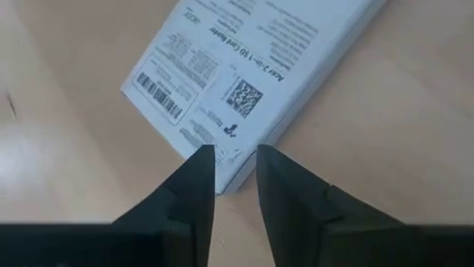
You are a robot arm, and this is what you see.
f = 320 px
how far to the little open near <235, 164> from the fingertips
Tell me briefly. The gap between the jaw tips and the little open near <235, 164> is about 2.4 centimeters.
